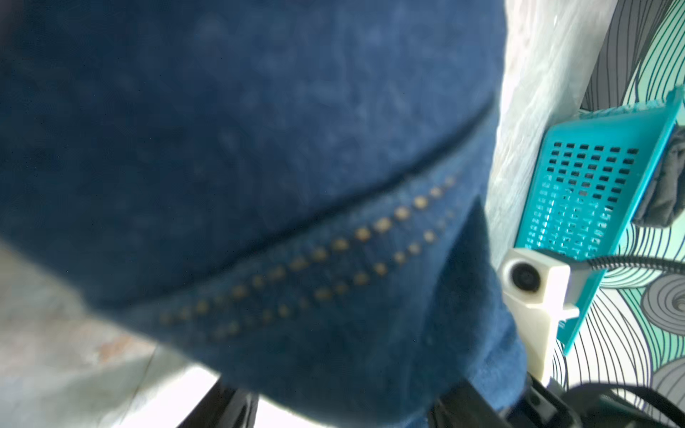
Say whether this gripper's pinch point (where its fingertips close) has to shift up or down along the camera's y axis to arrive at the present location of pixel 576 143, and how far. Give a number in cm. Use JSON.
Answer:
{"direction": "up", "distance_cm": 13.2}

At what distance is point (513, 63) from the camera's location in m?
0.191

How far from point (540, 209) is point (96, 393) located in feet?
1.424

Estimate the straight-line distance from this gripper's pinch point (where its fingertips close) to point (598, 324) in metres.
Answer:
0.669

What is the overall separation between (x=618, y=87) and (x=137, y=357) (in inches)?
27.07

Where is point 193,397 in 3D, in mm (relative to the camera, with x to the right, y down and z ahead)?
(-56, 66, 92)

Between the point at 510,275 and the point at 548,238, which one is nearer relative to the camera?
the point at 510,275

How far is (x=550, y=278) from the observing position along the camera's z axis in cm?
16.9

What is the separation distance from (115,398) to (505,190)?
13.37 inches

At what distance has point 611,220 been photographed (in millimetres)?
271

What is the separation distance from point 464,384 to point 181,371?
0.095 metres

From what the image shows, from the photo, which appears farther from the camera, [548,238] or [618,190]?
[548,238]

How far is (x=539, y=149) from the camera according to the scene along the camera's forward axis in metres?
0.316

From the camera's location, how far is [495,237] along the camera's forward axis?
300 mm

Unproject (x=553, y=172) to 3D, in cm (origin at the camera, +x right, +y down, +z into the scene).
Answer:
(27.7, -5.2, 30.7)

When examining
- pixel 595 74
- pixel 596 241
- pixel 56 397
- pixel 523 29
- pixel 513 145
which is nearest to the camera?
pixel 56 397

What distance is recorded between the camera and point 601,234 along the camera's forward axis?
28.0 centimetres

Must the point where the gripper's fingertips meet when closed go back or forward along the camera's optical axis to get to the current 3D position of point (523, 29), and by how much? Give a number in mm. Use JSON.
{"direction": "forward", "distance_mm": 91}

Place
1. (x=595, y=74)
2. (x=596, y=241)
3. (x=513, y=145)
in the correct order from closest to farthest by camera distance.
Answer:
1. (x=513, y=145)
2. (x=596, y=241)
3. (x=595, y=74)

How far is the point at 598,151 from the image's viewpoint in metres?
0.271

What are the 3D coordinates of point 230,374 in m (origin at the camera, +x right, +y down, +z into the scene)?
(-0.030, 0.041, 0.067)

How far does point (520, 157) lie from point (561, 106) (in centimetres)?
13.7

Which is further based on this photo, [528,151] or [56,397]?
[528,151]

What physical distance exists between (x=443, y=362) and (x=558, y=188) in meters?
0.355

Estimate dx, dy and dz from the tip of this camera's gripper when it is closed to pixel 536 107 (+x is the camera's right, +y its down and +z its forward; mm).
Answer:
(220, -163, 171)

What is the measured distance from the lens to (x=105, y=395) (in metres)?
0.074

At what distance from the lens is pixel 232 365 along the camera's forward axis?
6.5 centimetres
